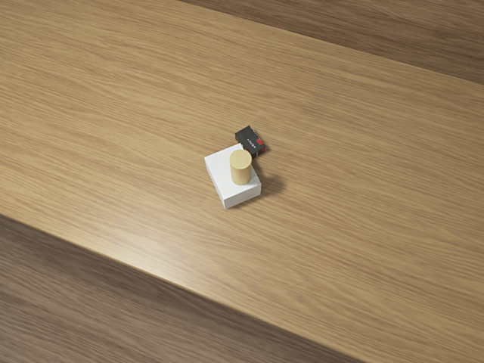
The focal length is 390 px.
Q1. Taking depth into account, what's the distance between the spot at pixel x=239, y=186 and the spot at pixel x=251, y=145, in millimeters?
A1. 92

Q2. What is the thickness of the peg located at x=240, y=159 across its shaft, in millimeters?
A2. 33

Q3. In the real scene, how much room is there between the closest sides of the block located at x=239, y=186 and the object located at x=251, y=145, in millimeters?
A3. 10

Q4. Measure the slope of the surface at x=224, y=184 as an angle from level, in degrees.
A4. 0

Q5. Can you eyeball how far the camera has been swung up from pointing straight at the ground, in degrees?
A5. 24

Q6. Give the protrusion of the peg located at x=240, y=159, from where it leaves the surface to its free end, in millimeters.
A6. 62

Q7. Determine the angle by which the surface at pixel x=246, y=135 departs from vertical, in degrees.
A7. 90

